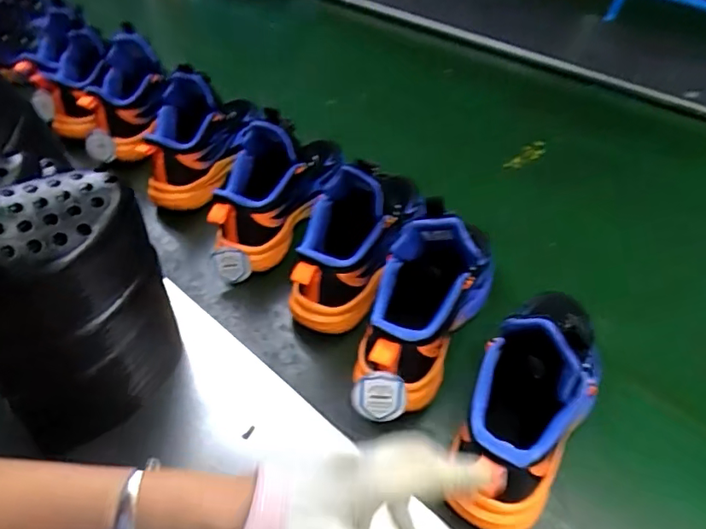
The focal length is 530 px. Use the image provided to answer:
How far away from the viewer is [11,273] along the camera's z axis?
361mm

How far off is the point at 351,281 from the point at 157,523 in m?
0.299

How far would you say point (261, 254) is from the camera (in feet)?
2.007

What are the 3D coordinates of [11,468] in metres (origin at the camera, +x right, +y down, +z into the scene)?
(-0.201, 0.121, 0.302)

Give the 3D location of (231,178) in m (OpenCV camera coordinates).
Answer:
(-0.165, -0.116, 0.712)

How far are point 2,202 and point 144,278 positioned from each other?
0.133 meters

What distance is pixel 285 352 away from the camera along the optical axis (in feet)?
1.818

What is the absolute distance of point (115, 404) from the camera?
0.461 metres

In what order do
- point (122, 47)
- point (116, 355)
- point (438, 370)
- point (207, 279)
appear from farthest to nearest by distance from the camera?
point (122, 47), point (207, 279), point (438, 370), point (116, 355)

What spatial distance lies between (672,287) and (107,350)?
2.469 ft

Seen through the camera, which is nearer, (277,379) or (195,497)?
(195,497)

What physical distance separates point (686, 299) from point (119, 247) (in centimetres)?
76.0

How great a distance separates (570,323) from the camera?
0.419 m

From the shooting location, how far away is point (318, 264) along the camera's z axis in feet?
1.660

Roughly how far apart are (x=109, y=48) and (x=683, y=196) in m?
0.888

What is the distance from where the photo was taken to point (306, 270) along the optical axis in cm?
49.8

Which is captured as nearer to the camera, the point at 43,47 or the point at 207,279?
the point at 207,279

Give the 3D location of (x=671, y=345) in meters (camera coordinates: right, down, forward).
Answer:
(0.475, 0.122, 0.821)

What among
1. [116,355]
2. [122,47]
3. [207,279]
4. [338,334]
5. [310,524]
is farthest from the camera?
[122,47]

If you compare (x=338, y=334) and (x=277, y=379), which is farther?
(x=338, y=334)

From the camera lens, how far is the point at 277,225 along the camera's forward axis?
1.999 ft

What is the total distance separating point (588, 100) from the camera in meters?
1.017

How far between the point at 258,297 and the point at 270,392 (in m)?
0.145
